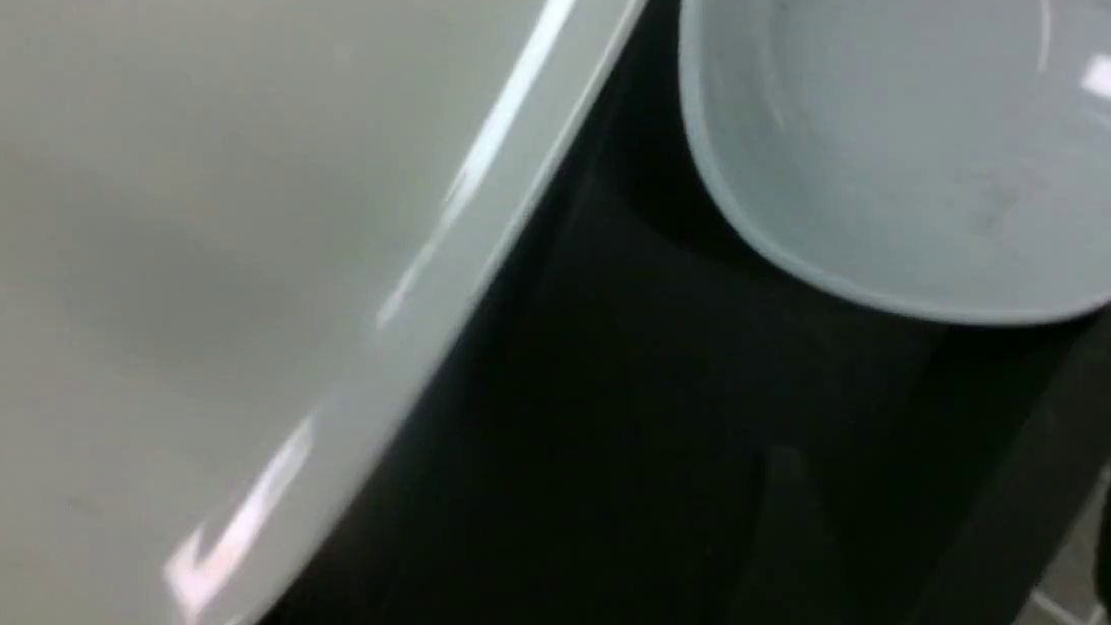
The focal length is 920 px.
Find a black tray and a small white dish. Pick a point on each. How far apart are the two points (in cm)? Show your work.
Black tray: at (654, 368), depth ≈ 22.3 cm
Small white dish: at (953, 47), depth ≈ 23.0 cm
Difference in the image plane ≈ 10.9 cm
Depth difference = 23.0 - 22.3 = 0.7 cm
Distance = sqrt(difference in the image plane^2 + depth difference^2) = sqrt(10.9^2 + 0.7^2) = 10.9 cm
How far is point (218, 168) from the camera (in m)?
0.195
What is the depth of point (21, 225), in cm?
18.7
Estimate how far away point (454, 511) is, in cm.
21.5
